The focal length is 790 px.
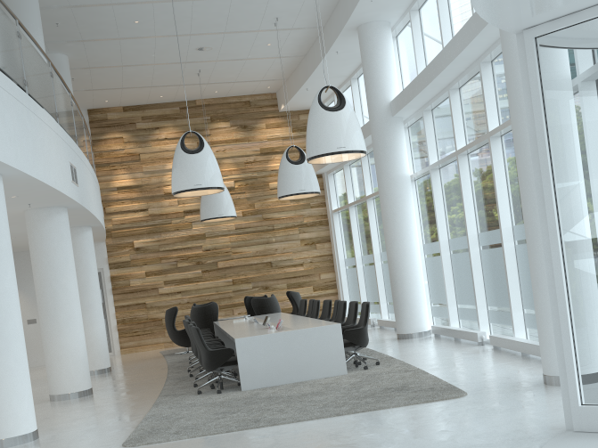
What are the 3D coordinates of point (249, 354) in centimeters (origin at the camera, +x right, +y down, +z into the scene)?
(-67, 181, 1085)

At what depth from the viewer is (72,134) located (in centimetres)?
1383

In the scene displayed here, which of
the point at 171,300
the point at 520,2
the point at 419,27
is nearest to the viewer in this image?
the point at 520,2

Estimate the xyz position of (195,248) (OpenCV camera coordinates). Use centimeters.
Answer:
(-285, 68, 2212)

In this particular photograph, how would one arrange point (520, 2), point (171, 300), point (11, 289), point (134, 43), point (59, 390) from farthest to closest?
point (171, 300) > point (134, 43) > point (59, 390) > point (11, 289) > point (520, 2)

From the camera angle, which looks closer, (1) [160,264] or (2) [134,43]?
(2) [134,43]

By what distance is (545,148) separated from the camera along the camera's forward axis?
5.98 metres

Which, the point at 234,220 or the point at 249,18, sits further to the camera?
the point at 234,220

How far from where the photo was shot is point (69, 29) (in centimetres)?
1569

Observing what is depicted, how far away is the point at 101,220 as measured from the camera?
16774mm

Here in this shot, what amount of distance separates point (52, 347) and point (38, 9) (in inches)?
217

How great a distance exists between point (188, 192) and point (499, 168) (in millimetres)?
5103

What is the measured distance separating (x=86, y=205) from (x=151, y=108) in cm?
878

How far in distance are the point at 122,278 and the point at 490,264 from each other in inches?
481

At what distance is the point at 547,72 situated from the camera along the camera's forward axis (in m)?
5.99

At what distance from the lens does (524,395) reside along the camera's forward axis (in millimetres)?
7645

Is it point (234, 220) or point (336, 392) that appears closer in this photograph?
point (336, 392)

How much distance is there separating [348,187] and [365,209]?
3.70ft

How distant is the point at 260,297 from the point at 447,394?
12620 mm

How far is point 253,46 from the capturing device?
18.1 meters

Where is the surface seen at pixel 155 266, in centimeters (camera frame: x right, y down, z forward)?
(-392, 119, 2195)

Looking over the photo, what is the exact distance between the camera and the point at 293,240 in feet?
73.6

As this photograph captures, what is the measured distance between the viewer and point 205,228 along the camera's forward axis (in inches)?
873
